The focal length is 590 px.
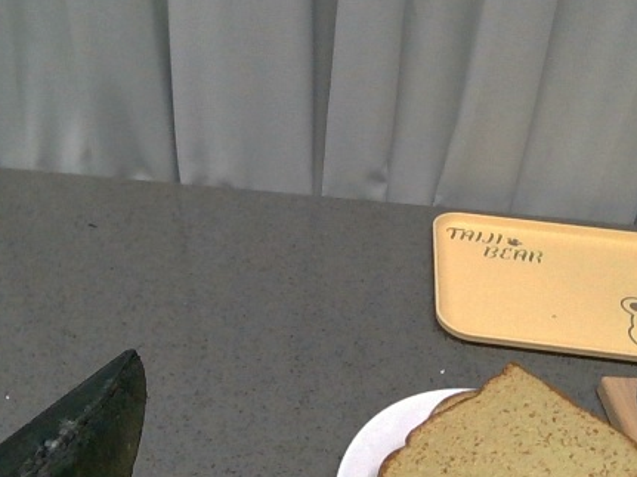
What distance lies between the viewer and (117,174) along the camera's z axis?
30.88 inches

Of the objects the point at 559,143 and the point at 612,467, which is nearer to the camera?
the point at 612,467

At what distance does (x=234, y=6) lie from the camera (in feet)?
2.123

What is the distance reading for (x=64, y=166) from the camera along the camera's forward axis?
0.789 meters

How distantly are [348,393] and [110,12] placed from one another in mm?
489

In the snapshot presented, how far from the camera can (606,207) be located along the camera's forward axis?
72.7 cm

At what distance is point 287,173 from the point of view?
2.462 ft

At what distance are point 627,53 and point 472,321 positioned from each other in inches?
13.46

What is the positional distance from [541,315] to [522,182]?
0.717 ft

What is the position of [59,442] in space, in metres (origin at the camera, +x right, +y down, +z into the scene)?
(-0.032, 0.026, 0.074)

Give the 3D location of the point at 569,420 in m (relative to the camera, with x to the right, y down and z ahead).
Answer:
(0.154, 0.112, 0.353)

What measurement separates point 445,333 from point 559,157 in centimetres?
30.0

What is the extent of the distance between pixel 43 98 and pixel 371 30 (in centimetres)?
42.0

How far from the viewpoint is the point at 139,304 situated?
1.828 ft

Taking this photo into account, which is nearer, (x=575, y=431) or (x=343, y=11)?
(x=575, y=431)

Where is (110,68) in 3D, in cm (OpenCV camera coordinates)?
(-24.1, -19.6, 69.6)

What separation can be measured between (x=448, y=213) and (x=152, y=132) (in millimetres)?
382

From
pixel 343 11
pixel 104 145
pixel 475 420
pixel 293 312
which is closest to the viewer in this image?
pixel 475 420

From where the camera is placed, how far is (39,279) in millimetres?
584

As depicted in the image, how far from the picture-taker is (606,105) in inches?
26.03

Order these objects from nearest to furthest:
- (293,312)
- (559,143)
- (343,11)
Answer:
(293,312) < (343,11) < (559,143)

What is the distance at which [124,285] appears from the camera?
582mm

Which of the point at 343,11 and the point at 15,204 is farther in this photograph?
the point at 15,204
